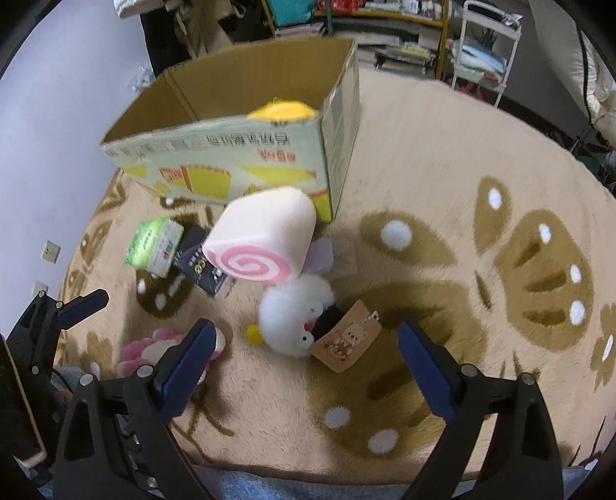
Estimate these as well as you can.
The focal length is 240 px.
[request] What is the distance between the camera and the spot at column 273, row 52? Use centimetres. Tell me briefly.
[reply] In this image, the depth of the spot at column 273, row 52 is roughly 17.2 cm.
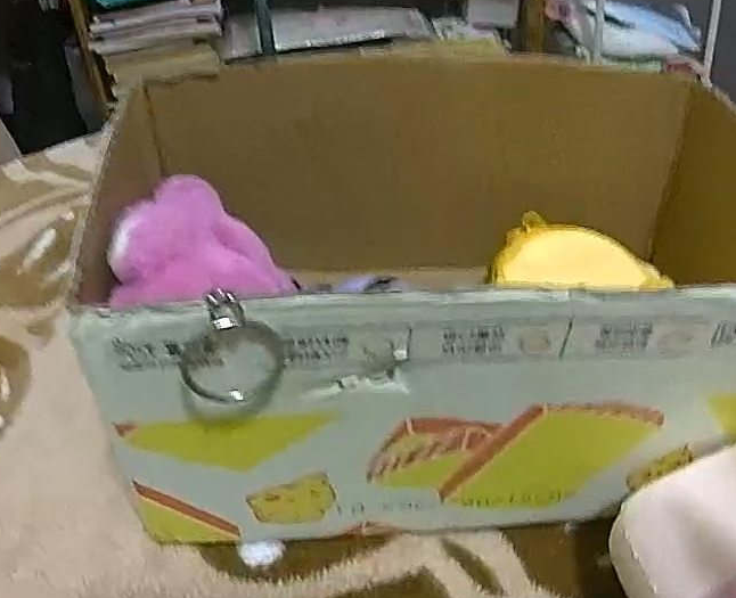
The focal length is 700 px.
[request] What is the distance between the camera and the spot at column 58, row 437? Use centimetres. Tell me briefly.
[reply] In this image, the depth of the spot at column 58, row 437 is roughly 26.8 cm.
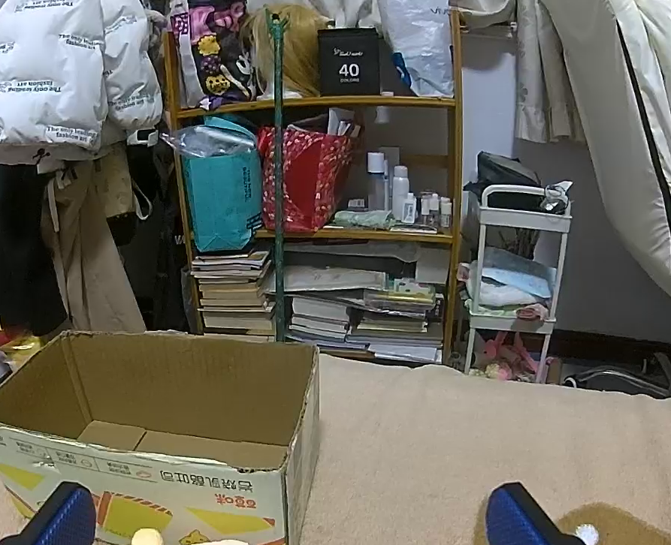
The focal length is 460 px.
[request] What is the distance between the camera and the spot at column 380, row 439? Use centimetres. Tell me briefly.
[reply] In this image, the depth of the spot at column 380, row 439 is roughly 41.7 cm.
